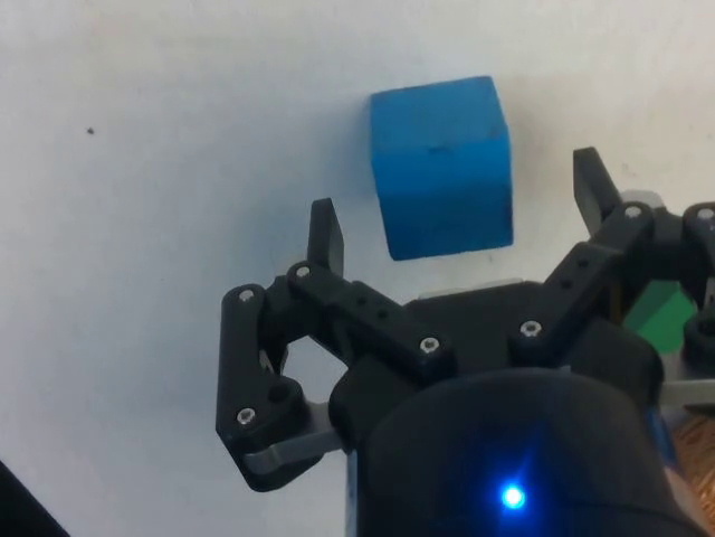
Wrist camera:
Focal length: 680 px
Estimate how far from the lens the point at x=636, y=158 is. 29.7 centimeters
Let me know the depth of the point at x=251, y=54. 26.9 centimeters
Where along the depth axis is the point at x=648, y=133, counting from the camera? 29.0 centimeters
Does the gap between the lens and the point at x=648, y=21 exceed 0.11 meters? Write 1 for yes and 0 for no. 1
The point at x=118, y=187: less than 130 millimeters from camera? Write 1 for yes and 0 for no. 0
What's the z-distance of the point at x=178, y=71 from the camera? 27.4 centimeters
